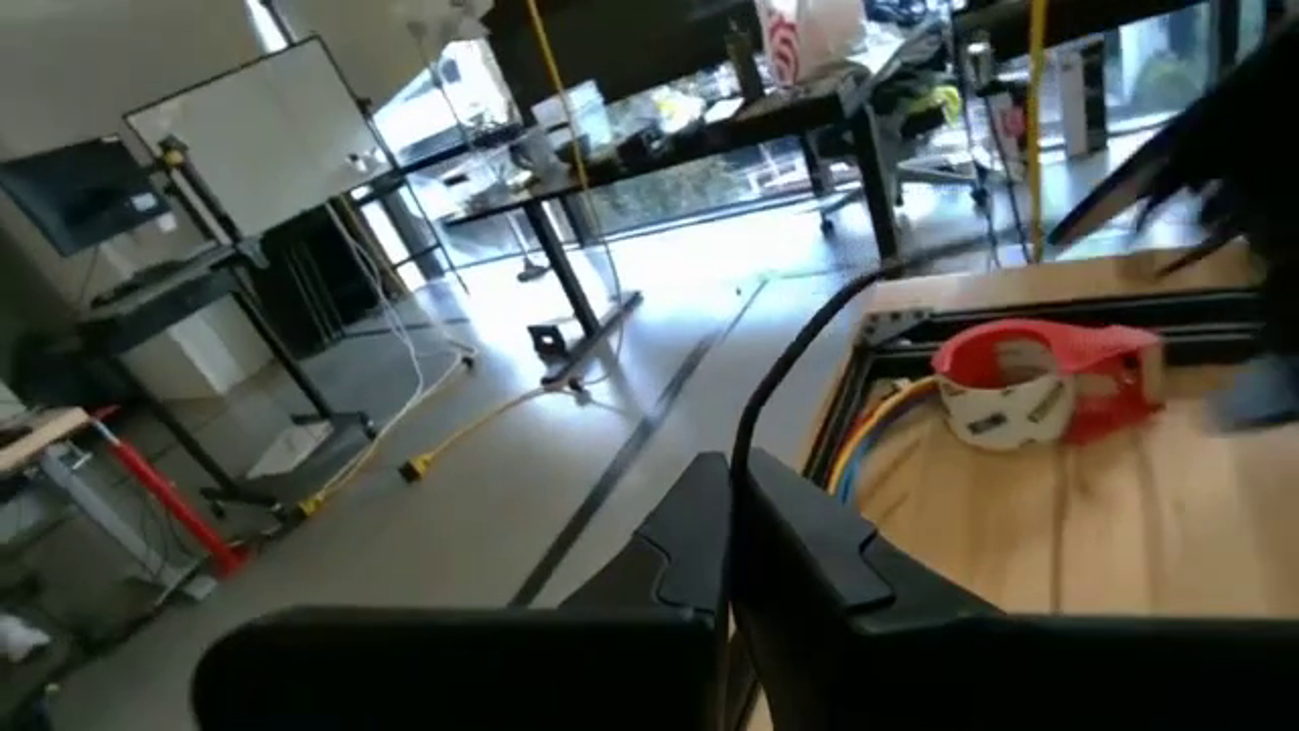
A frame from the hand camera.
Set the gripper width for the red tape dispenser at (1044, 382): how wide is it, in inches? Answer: I'd say 3.3 inches.
